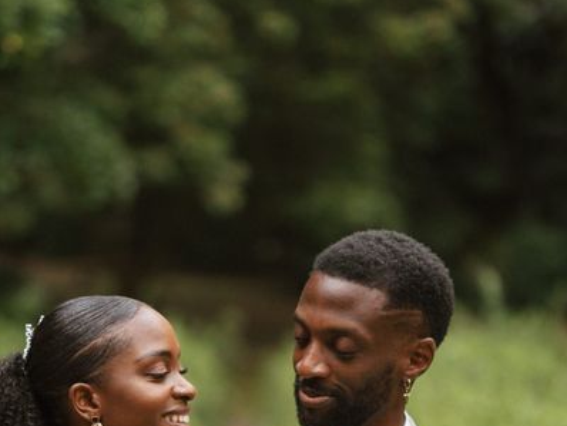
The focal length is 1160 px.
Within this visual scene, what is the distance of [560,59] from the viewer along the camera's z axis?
78.5 ft

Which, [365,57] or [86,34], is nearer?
[86,34]

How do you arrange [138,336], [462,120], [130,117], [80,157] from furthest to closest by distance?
1. [462,120]
2. [130,117]
3. [80,157]
4. [138,336]

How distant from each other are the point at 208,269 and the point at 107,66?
44.0ft

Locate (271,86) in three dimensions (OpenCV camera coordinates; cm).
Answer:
(-19, -196, 1788)

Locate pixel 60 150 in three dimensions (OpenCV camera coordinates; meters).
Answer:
(-2.25, -0.63, 11.56)

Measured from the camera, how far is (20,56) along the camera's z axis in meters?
8.77

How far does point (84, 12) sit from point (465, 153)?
47.2ft

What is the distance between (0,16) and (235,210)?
14180 mm

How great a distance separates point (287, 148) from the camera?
19314 millimetres

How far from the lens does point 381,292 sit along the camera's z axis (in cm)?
319

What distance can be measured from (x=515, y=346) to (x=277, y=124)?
8.32 m

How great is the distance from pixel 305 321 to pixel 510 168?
72.3ft

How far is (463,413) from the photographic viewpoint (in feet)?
25.2

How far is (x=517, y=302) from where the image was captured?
2162 centimetres

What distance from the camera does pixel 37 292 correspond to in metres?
14.6

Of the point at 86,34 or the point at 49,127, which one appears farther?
the point at 86,34

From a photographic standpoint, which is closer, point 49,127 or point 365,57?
point 49,127

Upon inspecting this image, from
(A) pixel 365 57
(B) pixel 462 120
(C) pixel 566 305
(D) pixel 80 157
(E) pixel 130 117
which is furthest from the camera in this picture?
(B) pixel 462 120

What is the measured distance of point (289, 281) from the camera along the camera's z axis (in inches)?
964

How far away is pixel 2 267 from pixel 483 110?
1149 centimetres

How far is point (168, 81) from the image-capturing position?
43.9 ft

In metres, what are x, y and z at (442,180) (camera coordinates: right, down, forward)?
(3.43, -0.71, 25.22)
